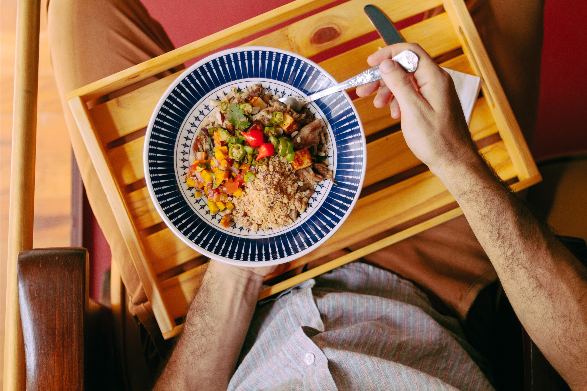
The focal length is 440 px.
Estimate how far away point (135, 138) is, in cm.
53.6
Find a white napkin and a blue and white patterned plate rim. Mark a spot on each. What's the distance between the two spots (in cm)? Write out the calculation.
White napkin: at (466, 90), depth ~ 53.9 cm
Blue and white patterned plate rim: at (167, 218), depth ~ 48.6 cm
Difference in the image plane ~ 38.2 cm
Depth difference = 53.9 - 48.6 = 5.3 cm
Distance = sqrt(difference in the image plane**2 + depth difference**2) = sqrt(38.2**2 + 5.3**2) = 38.6 cm
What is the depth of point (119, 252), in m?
0.603
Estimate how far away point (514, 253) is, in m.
0.485
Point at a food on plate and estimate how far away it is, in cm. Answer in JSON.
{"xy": [257, 159], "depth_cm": 50.2}
